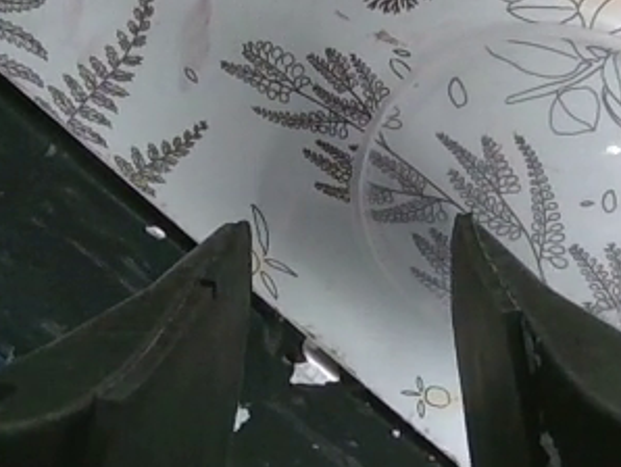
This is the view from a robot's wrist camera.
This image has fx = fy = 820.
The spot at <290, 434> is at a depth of 19.9 centimetres.
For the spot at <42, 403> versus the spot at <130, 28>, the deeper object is the spot at <130, 28>.
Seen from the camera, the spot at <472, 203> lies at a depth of 15.3 centimetres.
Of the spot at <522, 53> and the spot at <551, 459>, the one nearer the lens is the spot at <551, 459>.
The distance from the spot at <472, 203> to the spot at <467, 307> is 3.1 centimetres.
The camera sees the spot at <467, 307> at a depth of 12.8 centimetres.
